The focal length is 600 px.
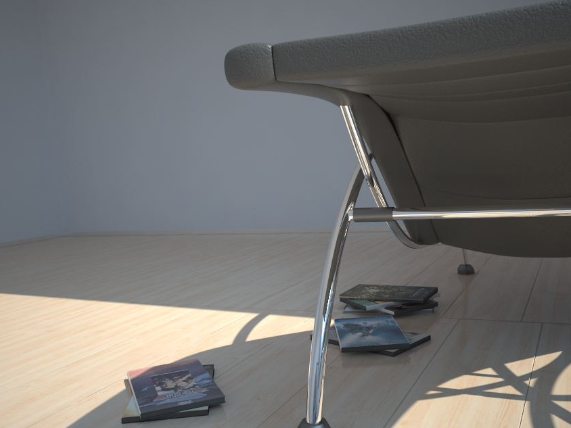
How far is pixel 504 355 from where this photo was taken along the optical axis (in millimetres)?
1576

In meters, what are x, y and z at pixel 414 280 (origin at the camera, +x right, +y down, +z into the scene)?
(0.56, 0.29, 2.62)

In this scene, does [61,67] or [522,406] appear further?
[61,67]

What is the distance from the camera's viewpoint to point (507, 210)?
117 centimetres

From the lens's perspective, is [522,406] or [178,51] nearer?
[522,406]

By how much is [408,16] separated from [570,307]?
279cm

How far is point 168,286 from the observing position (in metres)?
2.89

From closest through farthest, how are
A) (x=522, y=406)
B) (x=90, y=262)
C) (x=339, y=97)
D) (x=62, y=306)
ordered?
(x=339, y=97)
(x=522, y=406)
(x=62, y=306)
(x=90, y=262)

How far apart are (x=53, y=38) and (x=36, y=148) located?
1046mm

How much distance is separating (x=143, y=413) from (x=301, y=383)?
0.39 m

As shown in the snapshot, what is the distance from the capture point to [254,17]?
4730 mm

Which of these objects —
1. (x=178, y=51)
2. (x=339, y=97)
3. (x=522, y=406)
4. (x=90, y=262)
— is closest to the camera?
(x=339, y=97)

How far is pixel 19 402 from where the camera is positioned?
1.48 metres

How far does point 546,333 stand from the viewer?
5.69ft

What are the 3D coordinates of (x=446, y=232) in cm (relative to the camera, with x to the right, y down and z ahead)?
(43, 5, 161)

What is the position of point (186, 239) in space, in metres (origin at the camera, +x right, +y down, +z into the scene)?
(-0.80, 0.21, 4.84)

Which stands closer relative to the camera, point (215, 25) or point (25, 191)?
point (215, 25)

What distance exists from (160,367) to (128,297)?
1.15 meters

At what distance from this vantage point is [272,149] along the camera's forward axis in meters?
4.78

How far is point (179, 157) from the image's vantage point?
5184 mm

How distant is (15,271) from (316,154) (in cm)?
226

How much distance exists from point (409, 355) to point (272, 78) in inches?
43.4

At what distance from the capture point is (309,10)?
452 cm
